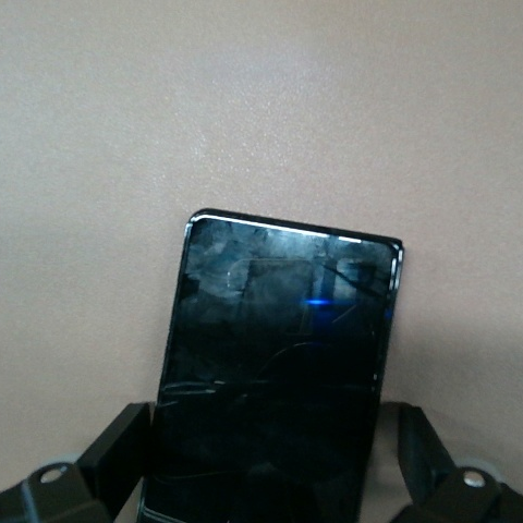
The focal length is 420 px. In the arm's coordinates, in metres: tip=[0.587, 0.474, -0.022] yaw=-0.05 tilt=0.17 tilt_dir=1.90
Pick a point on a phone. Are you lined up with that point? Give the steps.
Phone: pixel (271, 386)
Where the gripper would land: (278, 416)
Error right in the picture ~ 0.001 m
Error up in the picture ~ 0.019 m
Picture right, in the arm's axes = (cos(yaw), sin(yaw)) = (cos(-0.05), sin(-0.05)) = (0.999, -0.050)
Picture up, in the arm's axes = (-sin(yaw), cos(yaw)) = (0.050, 0.999)
Move = error right * picture right + error up * picture up = 0.001 * (0.999, -0.050) + 0.019 * (0.050, 0.999) = (0.002, 0.019) m
Goal = tip + move = (0.587, 0.474) + (0.002, 0.019) = (0.589, 0.493) m
Length of the move = sqrt(0.002**2 + 0.019**2) = 0.019 m
Lined up (within 0.02 m)? 0.019 < 0.02, so yes
